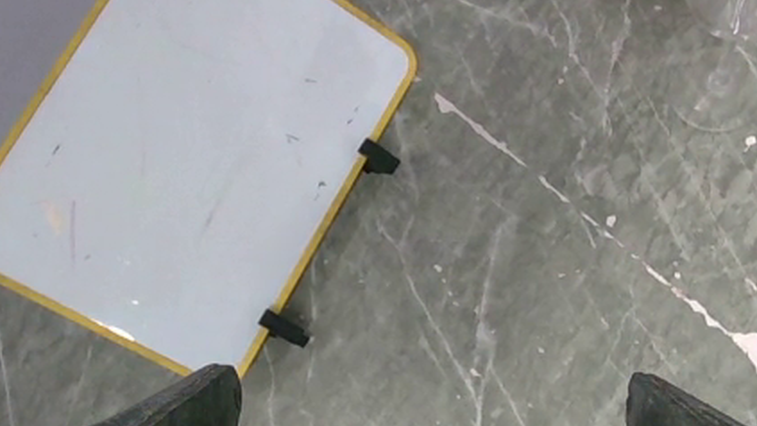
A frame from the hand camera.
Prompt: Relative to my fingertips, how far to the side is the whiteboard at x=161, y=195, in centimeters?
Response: 19.6 cm to the left

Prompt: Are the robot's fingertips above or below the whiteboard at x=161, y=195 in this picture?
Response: below

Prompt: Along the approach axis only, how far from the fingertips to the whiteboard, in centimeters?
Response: ~28.4 cm

